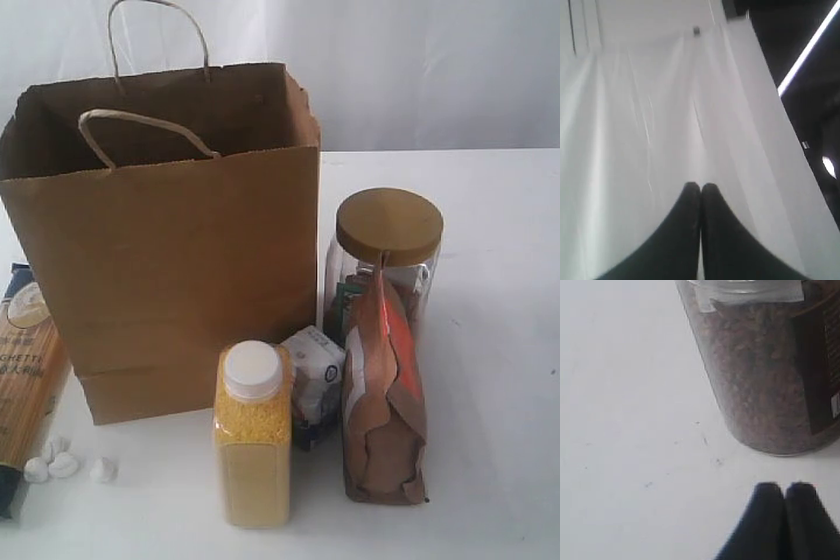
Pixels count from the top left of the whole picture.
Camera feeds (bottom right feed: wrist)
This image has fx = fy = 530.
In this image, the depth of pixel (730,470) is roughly 26.5 cm.
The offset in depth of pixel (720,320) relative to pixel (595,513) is -7.1 cm.
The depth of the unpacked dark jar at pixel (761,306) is 18.7 cm.
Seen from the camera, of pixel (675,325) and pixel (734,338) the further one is pixel (675,325).
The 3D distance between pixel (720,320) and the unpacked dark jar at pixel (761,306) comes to 1.8 cm.
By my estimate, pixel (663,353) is 32.8 cm from the camera.
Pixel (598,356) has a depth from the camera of 33.9 cm.
